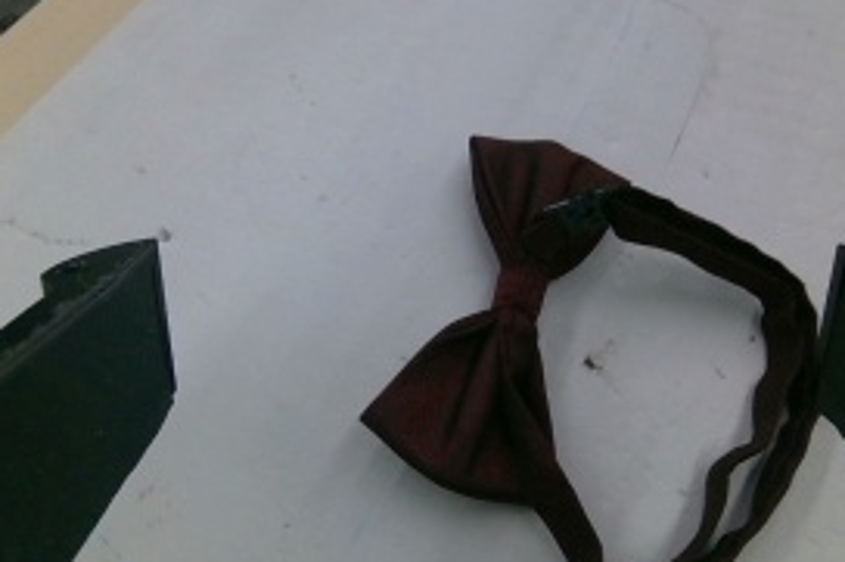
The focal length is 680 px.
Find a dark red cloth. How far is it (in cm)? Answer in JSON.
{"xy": [458, 414], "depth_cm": 18.9}
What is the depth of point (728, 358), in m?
0.211
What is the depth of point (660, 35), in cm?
28.1
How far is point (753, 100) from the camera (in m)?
0.260
